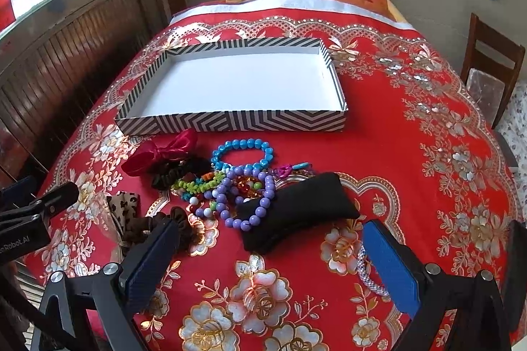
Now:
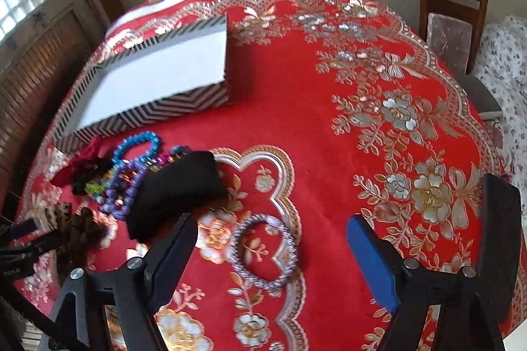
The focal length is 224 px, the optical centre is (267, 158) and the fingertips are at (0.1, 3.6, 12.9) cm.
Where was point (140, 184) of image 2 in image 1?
[273, 196]
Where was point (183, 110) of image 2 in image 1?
[298, 127]
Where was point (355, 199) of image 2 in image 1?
[438, 228]
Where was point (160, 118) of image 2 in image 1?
[270, 128]
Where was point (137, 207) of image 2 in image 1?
[268, 219]
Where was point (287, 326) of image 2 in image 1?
[392, 326]
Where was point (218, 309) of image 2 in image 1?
[338, 317]
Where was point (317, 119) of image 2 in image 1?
[411, 161]
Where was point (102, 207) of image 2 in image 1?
[199, 210]
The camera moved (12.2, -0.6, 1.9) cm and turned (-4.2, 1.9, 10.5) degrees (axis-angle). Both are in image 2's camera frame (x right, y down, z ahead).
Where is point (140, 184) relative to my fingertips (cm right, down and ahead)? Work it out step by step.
Same point in image 1: (273, 196)
Lens distortion: too large to triangulate
Depth by eye ≈ 18.2 cm
Right of the camera ≈ -11.8 cm
Down from the camera ≈ 2.4 cm
From the fingertips = (right, down, depth) - fingertips = (-11.8, 2.4, 18.2) - (0.1, 3.6, 12.9) = (-11.9, -1.2, 5.3) cm
Between the fingers? no
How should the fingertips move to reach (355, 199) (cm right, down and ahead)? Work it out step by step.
Same point in image 1: (438, 228)
Lens distortion: too large to triangulate
Depth by eye ≈ 18.2 cm
Right of the camera ≈ 7.6 cm
Down from the camera ≈ 3.5 cm
From the fingertips = (right, down, depth) - fingertips = (7.6, 3.5, 18.2) - (0.1, 3.6, 12.9) = (7.5, -0.1, 5.3) cm
Between the fingers? no
